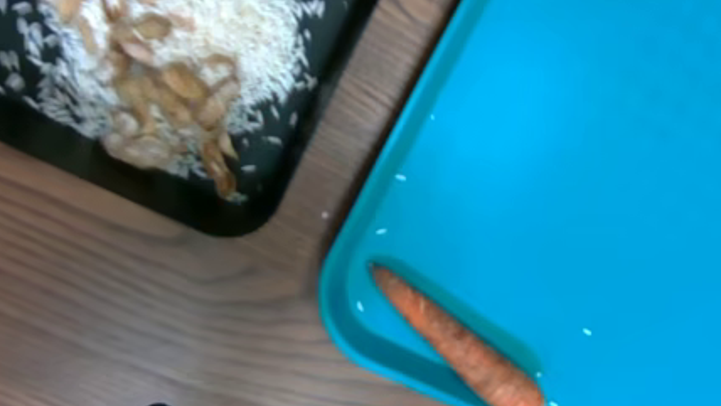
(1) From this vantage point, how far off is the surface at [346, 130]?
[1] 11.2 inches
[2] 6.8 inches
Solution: [1] 11.2 inches
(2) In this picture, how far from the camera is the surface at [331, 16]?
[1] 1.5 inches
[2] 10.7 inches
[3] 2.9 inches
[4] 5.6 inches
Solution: [2] 10.7 inches
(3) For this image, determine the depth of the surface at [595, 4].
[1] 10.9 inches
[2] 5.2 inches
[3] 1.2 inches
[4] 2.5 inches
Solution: [1] 10.9 inches
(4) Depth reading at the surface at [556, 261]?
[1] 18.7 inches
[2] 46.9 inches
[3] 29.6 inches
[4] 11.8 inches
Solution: [4] 11.8 inches
